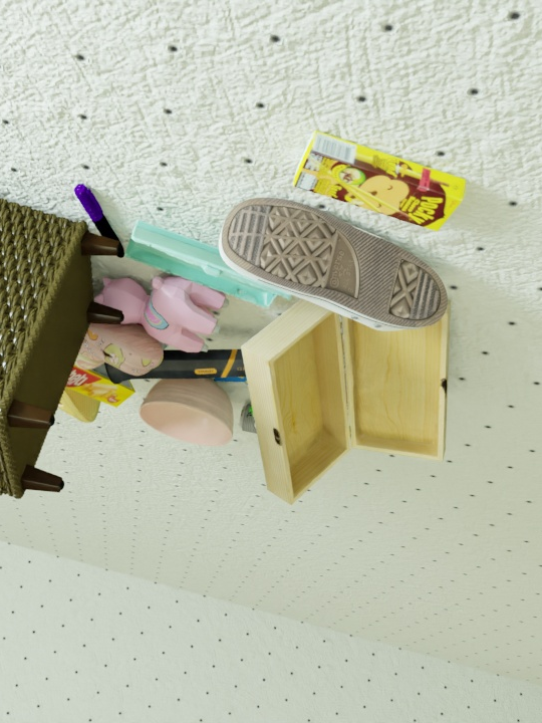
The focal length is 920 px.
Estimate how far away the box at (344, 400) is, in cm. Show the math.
Endpoints: (247, 385), (447, 385)
Actual size ≈ 24.5 cm
Size in pixels = 447 − 247 = 200 px
Depth = focal length × actual size ÷ size in pixels = 920 × 24.5 ÷ 200 = 112.7 cm
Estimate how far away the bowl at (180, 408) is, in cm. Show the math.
Endpoints: (139, 412), (233, 412)
Actual size ≈ 14.4 cm
Size in pixels = 233 − 139 = 94 px
Depth = focal length × actual size ÷ size in pixels = 920 × 14.4 ÷ 94 = 140.9 cm
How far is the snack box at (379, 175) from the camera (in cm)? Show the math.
Endpoints: (302, 157), (455, 208)
Actual size ≈ 15.1 cm
Size in pixels = √((455 − 302)² + (208 − 157)²) = 161 px
Depth = focal length × actual size ÷ size in pixels = 920 × 15.1 ÷ 161 = 86.3 cm
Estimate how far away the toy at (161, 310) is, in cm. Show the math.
Endpoints: (102, 281), (215, 327)
Actual size ≈ 15.3 cm
Size in pixels = √((215 − 102)² + (327 − 281)²) = 122 px
Depth = focal length × actual size ÷ size in pixels = 920 × 15.3 ÷ 122 = 115.4 cm
